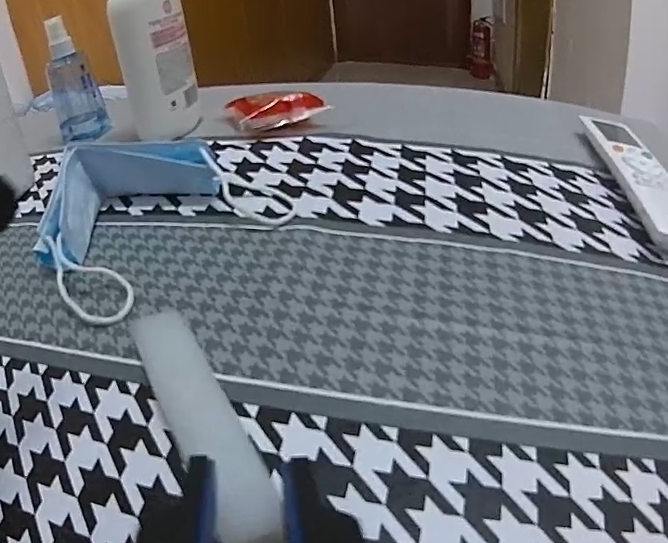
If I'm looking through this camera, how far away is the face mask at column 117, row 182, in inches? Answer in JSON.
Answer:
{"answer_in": 11.3}
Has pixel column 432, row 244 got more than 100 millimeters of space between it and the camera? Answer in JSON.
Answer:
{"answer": true}
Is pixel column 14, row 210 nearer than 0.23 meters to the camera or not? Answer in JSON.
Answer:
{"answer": true}
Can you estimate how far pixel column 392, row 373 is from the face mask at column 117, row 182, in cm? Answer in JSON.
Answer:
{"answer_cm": 21.3}
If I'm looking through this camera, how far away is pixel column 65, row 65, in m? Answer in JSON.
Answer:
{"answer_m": 0.375}
